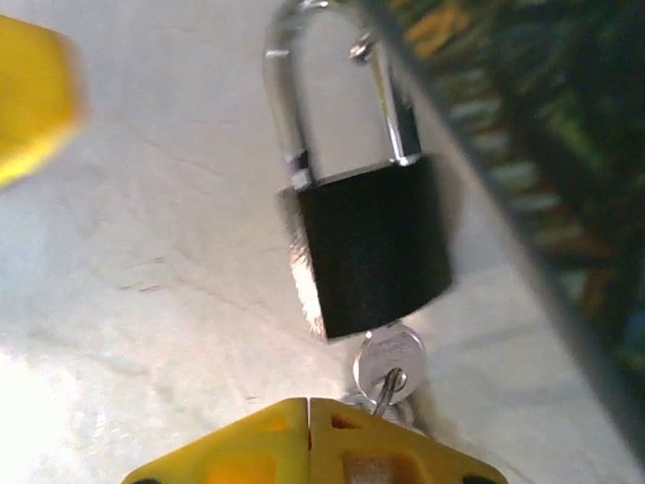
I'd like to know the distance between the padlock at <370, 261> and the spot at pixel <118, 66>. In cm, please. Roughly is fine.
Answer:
12
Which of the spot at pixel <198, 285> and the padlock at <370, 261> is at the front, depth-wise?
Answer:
padlock at <370, 261>
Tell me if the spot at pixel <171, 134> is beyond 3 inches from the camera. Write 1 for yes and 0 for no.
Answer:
1
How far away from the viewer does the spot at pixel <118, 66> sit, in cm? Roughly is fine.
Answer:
15
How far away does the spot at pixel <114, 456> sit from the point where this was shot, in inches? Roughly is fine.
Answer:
6
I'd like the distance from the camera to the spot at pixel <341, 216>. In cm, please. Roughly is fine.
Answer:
9
